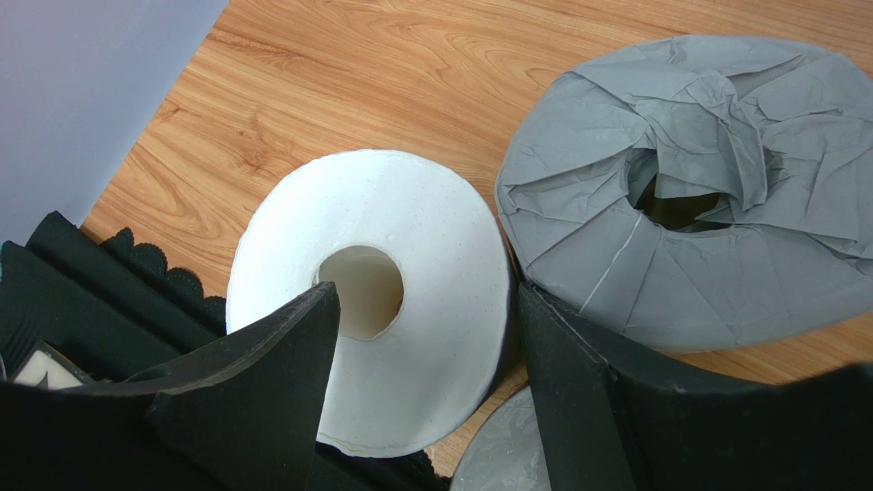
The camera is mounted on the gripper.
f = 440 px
Q: If someone slid the grey-wrapped roll at [707, 225] farther out on the gripper's same side, would it move right or left as seen by the camera?
A: Right.
Q: Coming at the plain white roll at [440, 225] from the same side as the grey-wrapped roll at [707, 225]: is that the right or left in the camera image?
A: Right.
